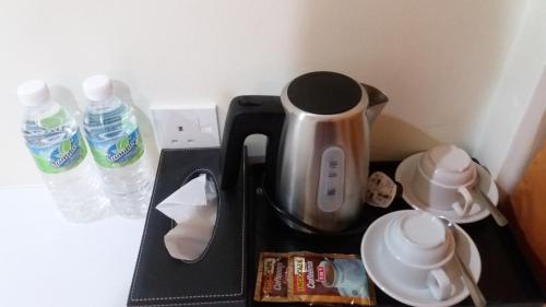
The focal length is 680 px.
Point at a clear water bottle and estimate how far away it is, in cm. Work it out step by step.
Pixel: (117, 148)
Opposite edges: (94, 75), (138, 216)
Span in the image = sqrt((138 - 94)^2 + (216 - 75)^2) = 148 px
Actual span ≈ 19.0 cm
Distance = focal length * actual span / span in the image = 680 * 19.0 / 148 = 87.3 cm
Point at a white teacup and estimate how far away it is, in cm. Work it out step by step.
Pixel: (419, 252)
Opposite edges: (402, 214), (441, 299)
Span in the image = sqrt((441 - 402)^2 + (299 - 214)^2) = 94 px
Actual span ≈ 10.7 cm
Distance = focal length * actual span / span in the image = 680 * 10.7 / 94 = 77.4 cm
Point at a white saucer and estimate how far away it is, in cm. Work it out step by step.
Pixel: (450, 214)
Opposite edges: (394, 178), (496, 204)
Span in the image = sqrt((496 - 394)^2 + (204 - 178)^2) = 105 px
Actual span ≈ 14.1 cm
Distance = focal length * actual span / span in the image = 680 * 14.1 / 105 = 91.3 cm
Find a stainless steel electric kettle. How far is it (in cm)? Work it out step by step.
Pixel: (309, 145)
Opposite edges: (289, 84), (337, 231)
Span in the image = sqrt((337 - 289)^2 + (231 - 84)^2) = 155 px
Actual span ≈ 18.0 cm
Distance = focal length * actual span / span in the image = 680 * 18.0 / 155 = 79.0 cm
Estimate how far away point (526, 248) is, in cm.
86.8
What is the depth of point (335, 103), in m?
0.769
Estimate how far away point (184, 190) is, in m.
0.886
